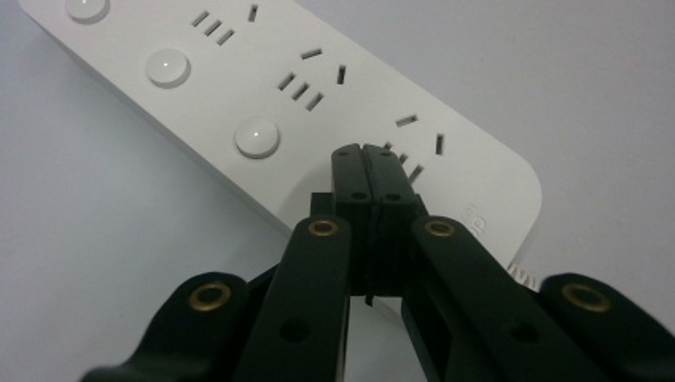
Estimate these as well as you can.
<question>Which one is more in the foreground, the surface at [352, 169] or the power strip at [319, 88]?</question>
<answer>The surface at [352, 169].</answer>
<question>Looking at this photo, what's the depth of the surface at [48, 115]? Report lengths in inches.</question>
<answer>6 inches.</answer>
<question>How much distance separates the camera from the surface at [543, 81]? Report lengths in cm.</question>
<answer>16 centimeters.</answer>
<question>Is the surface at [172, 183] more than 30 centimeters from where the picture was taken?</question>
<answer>No.</answer>
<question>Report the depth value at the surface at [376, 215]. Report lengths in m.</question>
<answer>0.08 meters.</answer>
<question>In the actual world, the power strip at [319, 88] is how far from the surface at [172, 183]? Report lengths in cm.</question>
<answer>7 centimeters.</answer>
